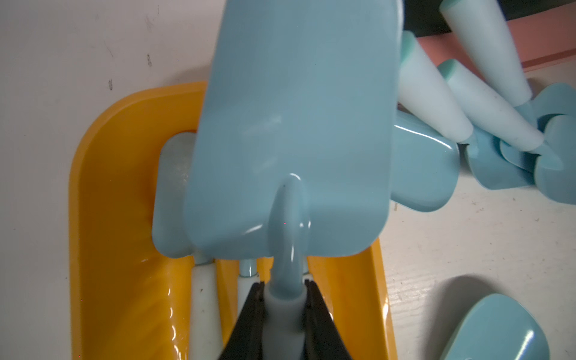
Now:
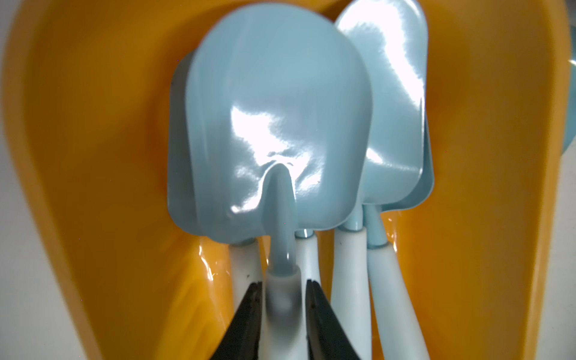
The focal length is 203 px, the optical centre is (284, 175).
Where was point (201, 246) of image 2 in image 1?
[171, 269]
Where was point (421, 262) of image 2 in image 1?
[342, 289]
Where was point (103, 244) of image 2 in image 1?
[102, 244]
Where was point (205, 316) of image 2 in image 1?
[164, 333]
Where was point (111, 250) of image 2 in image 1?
[106, 249]
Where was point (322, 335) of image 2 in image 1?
on the gripper
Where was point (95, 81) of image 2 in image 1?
[121, 151]
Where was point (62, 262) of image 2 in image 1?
[77, 247]
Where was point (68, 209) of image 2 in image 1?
[89, 217]
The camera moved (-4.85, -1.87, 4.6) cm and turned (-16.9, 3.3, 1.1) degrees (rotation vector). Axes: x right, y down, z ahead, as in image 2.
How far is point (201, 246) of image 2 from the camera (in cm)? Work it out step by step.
In image 1: (171, 269)
Lens distortion: small, but non-square pixels can throw off triangulation
Estimated depth ≈ 12.8 cm
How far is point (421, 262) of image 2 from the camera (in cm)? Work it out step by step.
In image 1: (342, 289)
Lens distortion: small, but non-square pixels can throw off triangulation
Estimated depth ≈ 12.4 cm
